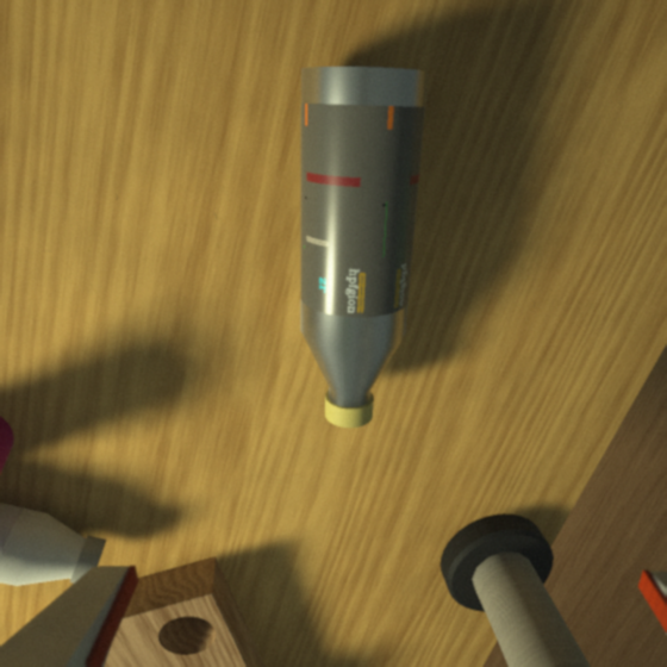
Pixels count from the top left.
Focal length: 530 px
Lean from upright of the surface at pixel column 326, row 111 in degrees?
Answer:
about 47 deg
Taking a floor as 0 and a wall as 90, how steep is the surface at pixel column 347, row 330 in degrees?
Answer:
about 16 deg
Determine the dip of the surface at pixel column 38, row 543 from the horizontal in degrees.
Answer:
about 59 deg
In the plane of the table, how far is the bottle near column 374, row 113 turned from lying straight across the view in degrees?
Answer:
about 88 deg
